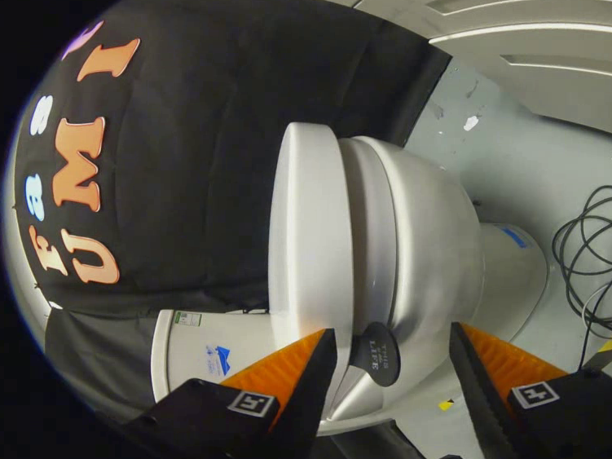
Input: How far does the seat at (x=371, y=241) lie from the point of view of this shot? No need to be exact.
Output: 6 inches
Input: Relative to the camera, is the white cistern at (x=203, y=342) farther off than the spot at pixel (x=295, y=316)? Write 1 for yes and 0 for no.
Output: 1
Input: From the camera's point of view, how much farther is the spot at pixel (x=196, y=276) than the spot at pixel (x=242, y=111)? No need to be exact.
Output: 17 inches
Input: Report the depth value at the spot at pixel (x=175, y=252). No need to be exact.
Output: 46 inches
Input: How far away does the spot at pixel (x=511, y=83) sit from the point where this was shot? No need to be exact.
Output: 10 inches
Input: Is the spot at pixel (x=230, y=299) out past 28 inches from the camera? Write 1 for yes and 0 for no.
Output: 1
Input: Work out how far the spot at pixel (x=543, y=87) is from the camera's viewpoint. No need to be exact.
Output: 8 inches
